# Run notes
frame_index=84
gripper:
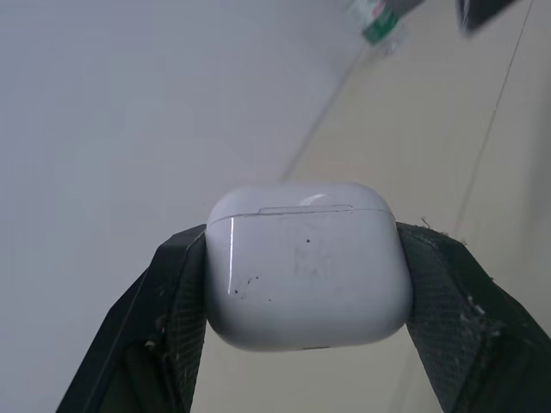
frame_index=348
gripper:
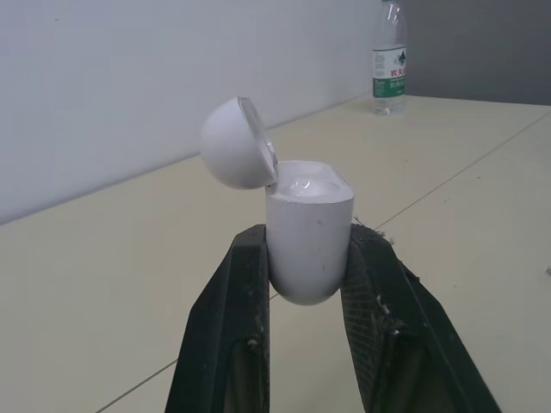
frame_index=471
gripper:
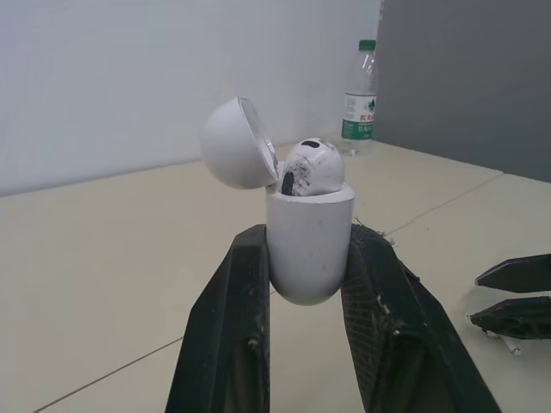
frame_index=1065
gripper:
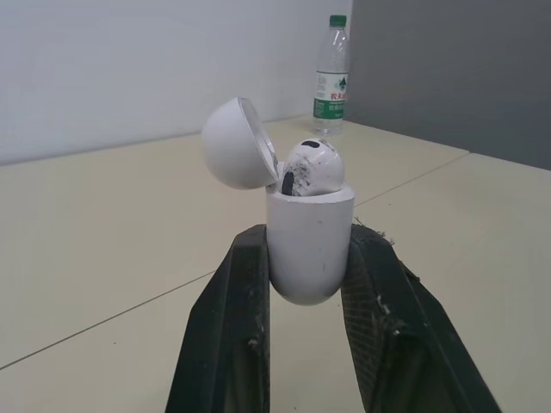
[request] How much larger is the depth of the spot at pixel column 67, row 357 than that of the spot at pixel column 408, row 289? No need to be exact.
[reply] The gap is 14 cm.
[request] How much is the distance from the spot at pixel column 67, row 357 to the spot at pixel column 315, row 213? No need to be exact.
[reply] Somewhere around 21 cm.
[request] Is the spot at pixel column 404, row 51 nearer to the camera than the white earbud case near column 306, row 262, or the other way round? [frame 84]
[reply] I'd say the white earbud case near column 306, row 262.
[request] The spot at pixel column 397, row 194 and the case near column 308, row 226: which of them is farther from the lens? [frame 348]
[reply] I'd go with the spot at pixel column 397, row 194.
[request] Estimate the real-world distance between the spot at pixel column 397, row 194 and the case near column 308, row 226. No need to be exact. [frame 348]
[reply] roughly 35 cm
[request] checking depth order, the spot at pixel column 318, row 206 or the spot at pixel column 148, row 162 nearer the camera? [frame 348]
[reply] The spot at pixel column 318, row 206, by the look of it.
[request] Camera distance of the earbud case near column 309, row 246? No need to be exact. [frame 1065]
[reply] That's 8 cm.
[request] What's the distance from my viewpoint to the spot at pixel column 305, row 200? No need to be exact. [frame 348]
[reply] Estimated at 7 cm.
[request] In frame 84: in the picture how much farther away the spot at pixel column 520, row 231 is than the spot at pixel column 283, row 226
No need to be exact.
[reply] It's 15 cm farther away.
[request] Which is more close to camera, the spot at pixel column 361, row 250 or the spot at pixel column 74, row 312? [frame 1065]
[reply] Pretty sure it's the spot at pixel column 361, row 250.
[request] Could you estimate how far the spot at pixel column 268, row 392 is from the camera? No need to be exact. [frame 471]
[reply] About 6 cm.
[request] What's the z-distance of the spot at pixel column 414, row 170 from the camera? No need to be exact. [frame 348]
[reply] Close to 44 cm.
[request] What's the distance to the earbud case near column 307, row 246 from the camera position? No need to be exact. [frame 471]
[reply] The camera is 7 cm from the earbud case near column 307, row 246.
